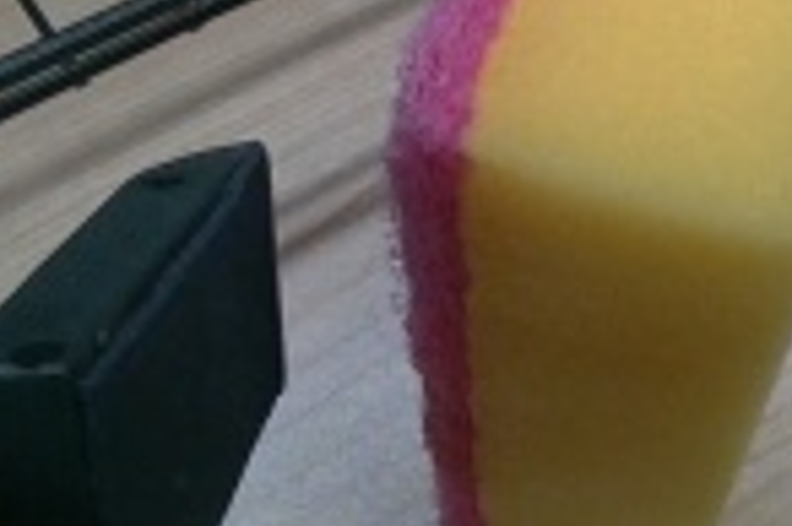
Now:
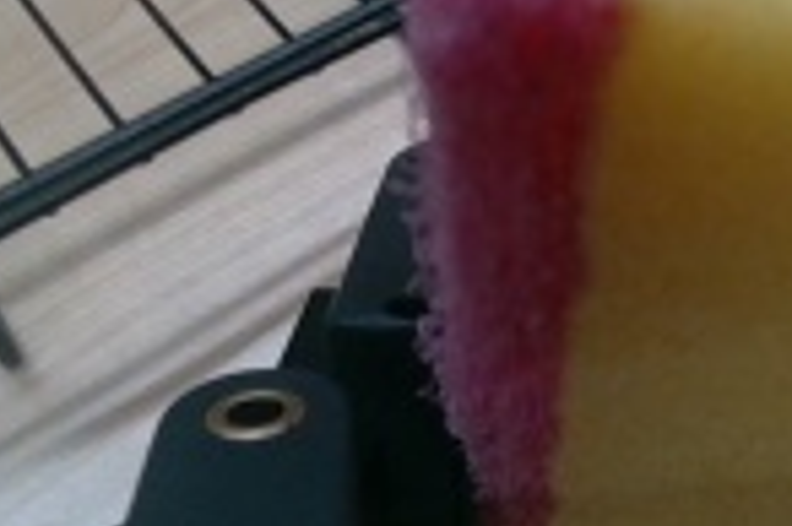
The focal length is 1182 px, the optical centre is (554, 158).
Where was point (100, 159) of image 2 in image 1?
[13, 81]
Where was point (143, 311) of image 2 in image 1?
hidden
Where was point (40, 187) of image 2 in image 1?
out of view
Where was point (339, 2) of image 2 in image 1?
out of view
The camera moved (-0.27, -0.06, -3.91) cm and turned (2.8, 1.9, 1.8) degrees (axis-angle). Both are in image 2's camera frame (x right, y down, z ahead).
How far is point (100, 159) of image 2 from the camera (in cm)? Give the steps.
In image 1: (13, 81)
Lens distortion: small
Without the rotation = (13, 81) rotated by (-2.8, -1.9, -1.8) degrees = (-35, 156)
Disparity in x = -35 - 100 = -135 px
Pixels from centre = -35 - 554 = -589 px
Depth = (focal length × move right - pixels from centre × move ahead) / disparity = (1182 × (-0.27) - (-589) × (-3.91)) / (-135) = (-319.14 - 2302.99) / (-135) = -2622.13 / (-135) = 19.4 cm
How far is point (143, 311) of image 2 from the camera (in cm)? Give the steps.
In image 1: hidden, so can't triangulate
Depth ≈ 22.6 cm
